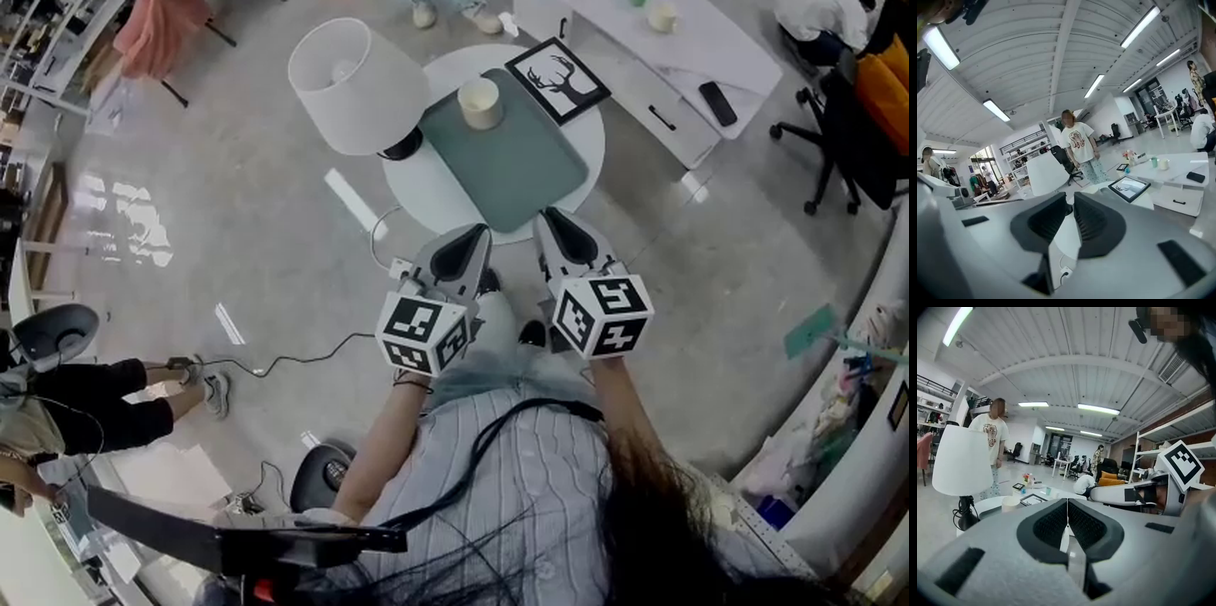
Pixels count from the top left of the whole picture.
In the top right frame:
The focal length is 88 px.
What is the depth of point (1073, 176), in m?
2.596
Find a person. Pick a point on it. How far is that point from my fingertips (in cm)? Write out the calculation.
Where the fingertips would meet: pixel (1063, 189), depth ≈ 10.7 cm
Person: pixel (1079, 146), depth ≈ 134.6 cm
Ahead = object depth − fingertip depth = 134.6 − 10.7 = 123.9 cm
Right of the fingertips ≈ 16.3 cm
Down from the fingertips ≈ -8.8 cm
Distance = √(ahead² + right² + down²) = √(123.9² + 16.3² + (-8.8)²) = 125.3 cm
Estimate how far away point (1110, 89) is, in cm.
383.0
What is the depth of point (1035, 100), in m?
2.599
